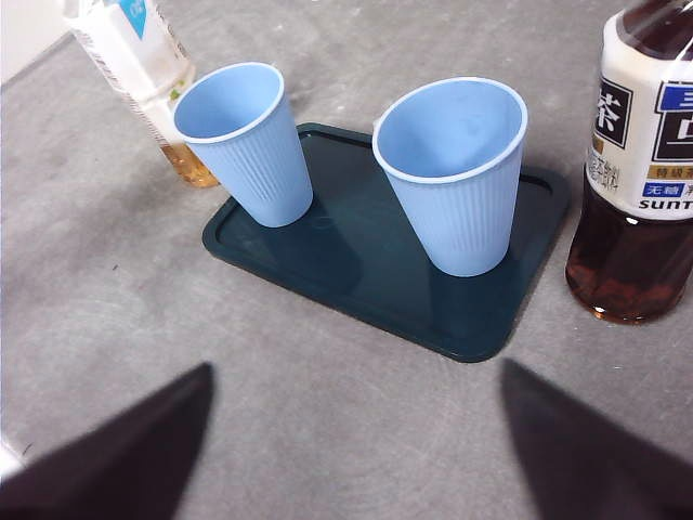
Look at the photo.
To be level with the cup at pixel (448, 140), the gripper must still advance 21.7 cm.
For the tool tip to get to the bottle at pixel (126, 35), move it 15.9 cm to the left, 9.3 cm up and 27.0 cm forward.
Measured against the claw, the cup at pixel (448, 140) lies right.
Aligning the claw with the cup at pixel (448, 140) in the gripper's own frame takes 6.0 cm to the right and 2.9 cm up.
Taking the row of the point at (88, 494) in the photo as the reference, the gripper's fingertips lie above it.
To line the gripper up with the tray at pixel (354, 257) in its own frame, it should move 0.1 cm to the left and 6.0 cm down.
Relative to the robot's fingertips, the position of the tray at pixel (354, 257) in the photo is higher.
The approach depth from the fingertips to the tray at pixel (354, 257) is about 23.7 cm.
